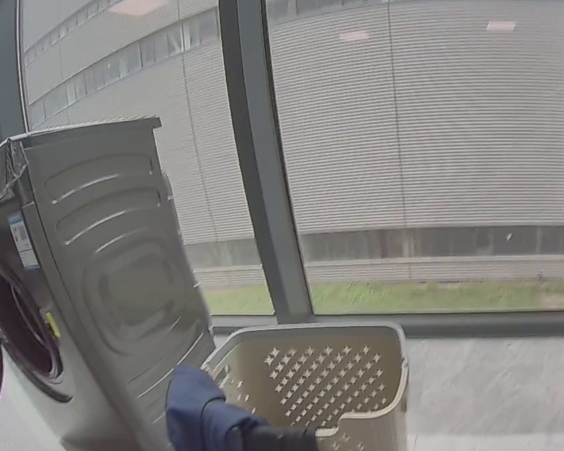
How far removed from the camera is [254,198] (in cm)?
116.0

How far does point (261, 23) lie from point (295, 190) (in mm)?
573

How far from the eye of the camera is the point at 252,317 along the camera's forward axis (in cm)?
149.9

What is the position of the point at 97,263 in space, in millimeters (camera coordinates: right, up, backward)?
(-402, -67, -762)

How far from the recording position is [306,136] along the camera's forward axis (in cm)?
120.0

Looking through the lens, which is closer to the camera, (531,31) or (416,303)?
(531,31)

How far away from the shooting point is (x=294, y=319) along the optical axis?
4.132 feet

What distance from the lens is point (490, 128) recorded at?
931 mm

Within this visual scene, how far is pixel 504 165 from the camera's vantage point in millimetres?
939

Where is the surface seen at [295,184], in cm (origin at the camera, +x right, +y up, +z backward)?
(4.3, 14.3, -126.6)

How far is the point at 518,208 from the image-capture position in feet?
3.11

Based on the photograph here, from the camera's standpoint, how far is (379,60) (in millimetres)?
1031

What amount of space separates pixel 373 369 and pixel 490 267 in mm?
669

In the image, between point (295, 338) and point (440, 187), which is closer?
point (295, 338)

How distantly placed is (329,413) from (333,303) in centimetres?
62.8

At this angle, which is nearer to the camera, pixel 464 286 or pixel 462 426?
pixel 462 426

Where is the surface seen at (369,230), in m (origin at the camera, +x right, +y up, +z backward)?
(0.300, -0.014, -1.194)

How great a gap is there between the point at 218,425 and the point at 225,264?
102.7cm

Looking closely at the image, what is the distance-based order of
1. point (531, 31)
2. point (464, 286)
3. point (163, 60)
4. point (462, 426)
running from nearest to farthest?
point (462, 426) → point (531, 31) → point (464, 286) → point (163, 60)

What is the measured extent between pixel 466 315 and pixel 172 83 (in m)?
1.40

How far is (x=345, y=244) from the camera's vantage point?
4.097 ft

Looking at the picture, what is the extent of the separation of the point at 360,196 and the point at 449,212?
30.6 cm

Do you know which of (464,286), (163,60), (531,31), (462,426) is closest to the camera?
(462,426)
